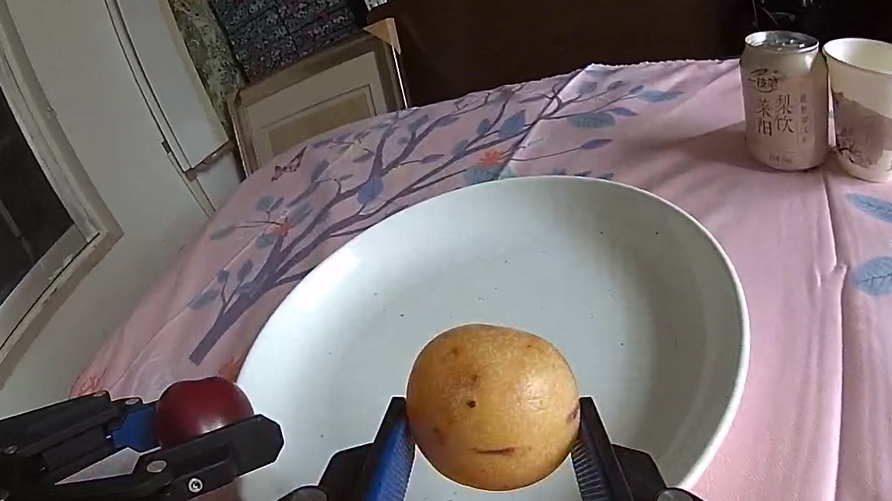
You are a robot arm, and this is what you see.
Question: Would shifting the paper cup a little to the left in the picture bring it closer to the yellow fruit near (492, 397) there?
a) no b) yes
Answer: b)

Question: If the paper cup were stacked directly on top of the yellow fruit near (492, 397), which way would the paper cup have to shift sideways in the image: right or left?
a) left b) right
Answer: a)

Question: Starting at the camera, which would the arm touch after the longer straight move, the yellow fruit near (492, 397) or the paper cup?
a) the yellow fruit b) the paper cup
Answer: b)

Question: Discarding the one that sits higher in the picture, which of the paper cup or the yellow fruit near (492, 397) is kept?
a) the paper cup b) the yellow fruit
Answer: b)

Question: Plotting raw top-origin pixel (x, y) centers on a standard y-up chart, which point sits nearer the chart's top, the yellow fruit near (492, 397) or the paper cup?
a) the yellow fruit b) the paper cup
Answer: a)

Question: Which side should I shove the plate near (605, 270) from, right or left, so it slides out of the frame across the closer side edge?
a) right b) left
Answer: b)

